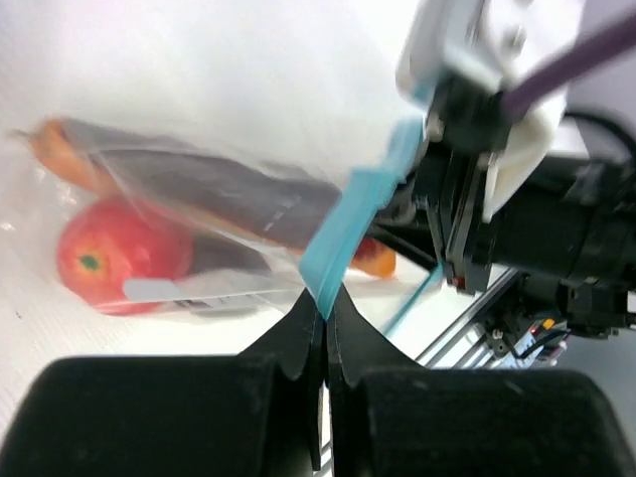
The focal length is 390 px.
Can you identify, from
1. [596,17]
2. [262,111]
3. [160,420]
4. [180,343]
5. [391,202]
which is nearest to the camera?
[160,420]

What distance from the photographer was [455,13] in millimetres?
109

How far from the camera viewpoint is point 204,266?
0.332m

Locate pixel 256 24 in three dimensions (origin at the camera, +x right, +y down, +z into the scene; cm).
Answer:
(-6.4, -22.3, 40.8)

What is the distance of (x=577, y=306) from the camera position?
0.441 m

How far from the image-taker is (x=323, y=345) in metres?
0.087

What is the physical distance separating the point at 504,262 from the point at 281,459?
0.530 feet

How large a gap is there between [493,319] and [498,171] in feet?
1.394

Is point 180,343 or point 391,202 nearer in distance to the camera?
point 391,202

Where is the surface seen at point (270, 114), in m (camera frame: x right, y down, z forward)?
(-0.050, -0.129, 0.409)

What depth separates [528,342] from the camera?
543mm

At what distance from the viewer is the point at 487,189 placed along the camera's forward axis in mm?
151

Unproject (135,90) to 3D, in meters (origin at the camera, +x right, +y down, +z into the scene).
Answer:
(-0.166, -0.135, 0.357)

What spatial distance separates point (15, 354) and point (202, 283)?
15.4 centimetres

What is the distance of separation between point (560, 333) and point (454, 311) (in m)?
0.165

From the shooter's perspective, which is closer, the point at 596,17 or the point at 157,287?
the point at 157,287

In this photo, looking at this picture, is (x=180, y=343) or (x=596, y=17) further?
(x=596, y=17)

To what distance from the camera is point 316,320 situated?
4.00 inches

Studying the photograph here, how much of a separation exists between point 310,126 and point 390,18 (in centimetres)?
18.7

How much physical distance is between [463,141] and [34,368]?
1.178 ft

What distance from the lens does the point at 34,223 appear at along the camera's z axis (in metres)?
0.320

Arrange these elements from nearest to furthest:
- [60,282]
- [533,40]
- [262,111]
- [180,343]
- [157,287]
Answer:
1. [533,40]
2. [157,287]
3. [60,282]
4. [180,343]
5. [262,111]

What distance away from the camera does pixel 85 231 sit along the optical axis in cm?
29.2
